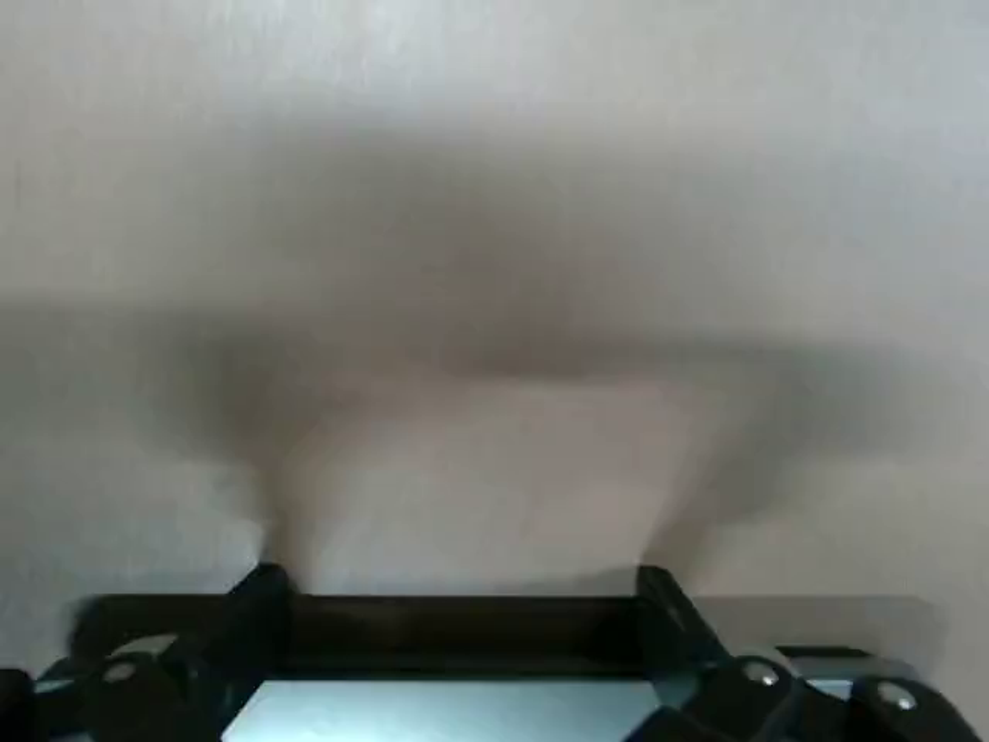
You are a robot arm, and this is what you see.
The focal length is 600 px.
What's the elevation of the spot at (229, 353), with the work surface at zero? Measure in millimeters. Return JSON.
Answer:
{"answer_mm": 0}
